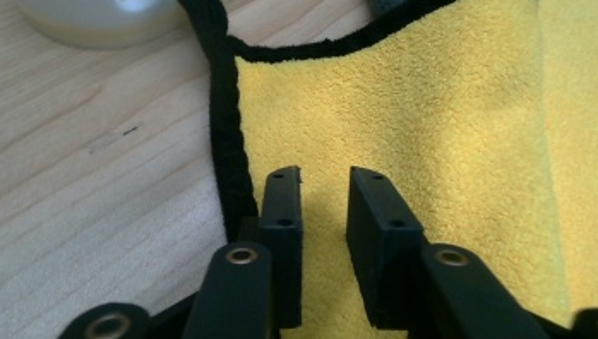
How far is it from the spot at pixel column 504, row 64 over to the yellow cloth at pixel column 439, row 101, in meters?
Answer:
Around 0.037 meters.
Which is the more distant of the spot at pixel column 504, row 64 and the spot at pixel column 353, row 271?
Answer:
The spot at pixel column 504, row 64.
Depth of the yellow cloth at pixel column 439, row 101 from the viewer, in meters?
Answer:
Around 0.130 meters.
